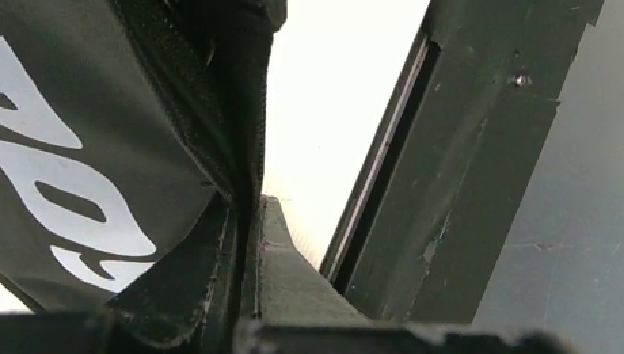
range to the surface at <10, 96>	143 mm
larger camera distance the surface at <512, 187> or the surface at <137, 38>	the surface at <512, 187>
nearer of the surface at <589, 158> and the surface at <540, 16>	the surface at <540, 16>
